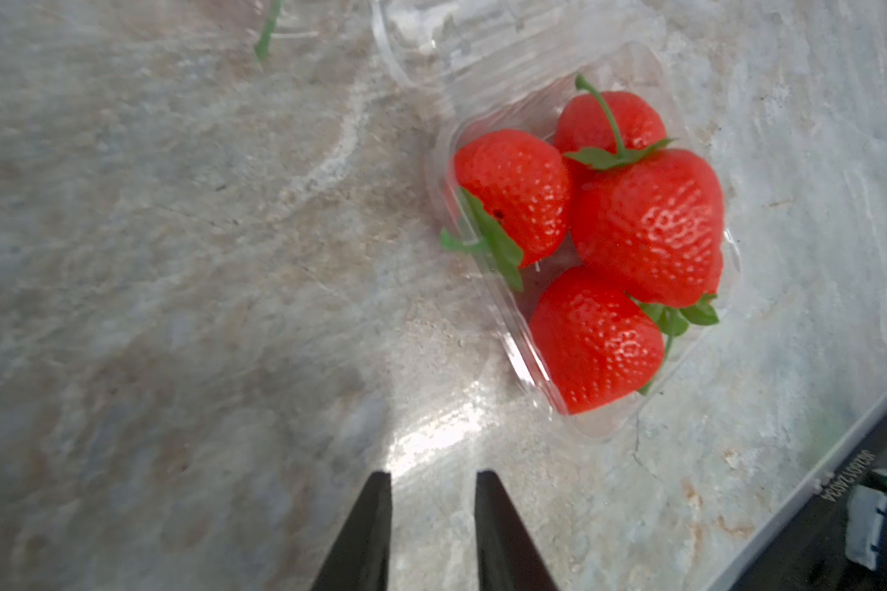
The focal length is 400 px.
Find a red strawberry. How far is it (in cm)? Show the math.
Pixel: (597, 339)
Edges: (544, 359), (642, 310)
Span in the image = sqrt((642 - 544)**2 + (359 - 310)**2) = 110 px
Actual span ~ 3.3 cm
Distance from the camera = focal length * actual span / span in the image = 400 * 3.3 / 110 = 12.0 cm
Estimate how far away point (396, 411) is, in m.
0.130
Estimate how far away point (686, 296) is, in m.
0.117
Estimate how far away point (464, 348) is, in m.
0.141
